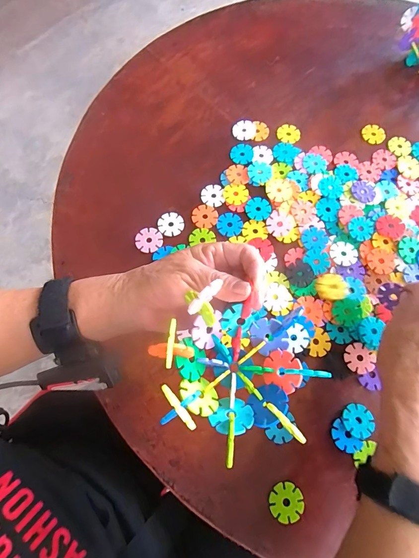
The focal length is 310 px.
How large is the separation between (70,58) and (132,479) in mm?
1358

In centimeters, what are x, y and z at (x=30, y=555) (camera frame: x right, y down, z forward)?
(-11.4, 17.7, 20.0)

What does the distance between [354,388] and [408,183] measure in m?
0.273

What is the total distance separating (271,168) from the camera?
1.339ft

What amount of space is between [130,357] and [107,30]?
1.338 meters

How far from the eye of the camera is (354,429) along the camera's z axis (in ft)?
1.016

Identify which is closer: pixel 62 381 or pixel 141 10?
pixel 62 381

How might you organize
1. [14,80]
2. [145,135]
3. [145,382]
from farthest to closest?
[14,80] > [145,135] > [145,382]

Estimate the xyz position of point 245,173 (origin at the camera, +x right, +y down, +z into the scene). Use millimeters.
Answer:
(47, -136, 404)

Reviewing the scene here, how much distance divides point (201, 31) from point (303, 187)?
12.15 inches

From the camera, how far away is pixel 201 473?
297mm

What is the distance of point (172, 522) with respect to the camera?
30.7cm

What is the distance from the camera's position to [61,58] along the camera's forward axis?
3.738ft

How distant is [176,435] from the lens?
308mm

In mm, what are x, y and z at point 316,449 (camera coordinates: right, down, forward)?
(106, 168, 308)

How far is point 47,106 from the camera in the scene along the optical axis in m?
1.090

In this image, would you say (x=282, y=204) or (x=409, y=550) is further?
(x=282, y=204)

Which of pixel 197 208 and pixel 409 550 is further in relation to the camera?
pixel 197 208

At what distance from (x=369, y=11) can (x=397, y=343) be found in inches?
22.22

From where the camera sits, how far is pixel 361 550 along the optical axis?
0.692 ft

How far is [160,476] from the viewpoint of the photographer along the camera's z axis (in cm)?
29.8

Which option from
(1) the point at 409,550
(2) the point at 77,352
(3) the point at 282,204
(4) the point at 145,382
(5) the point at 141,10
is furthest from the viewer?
(5) the point at 141,10

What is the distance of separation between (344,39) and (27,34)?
4.121 ft
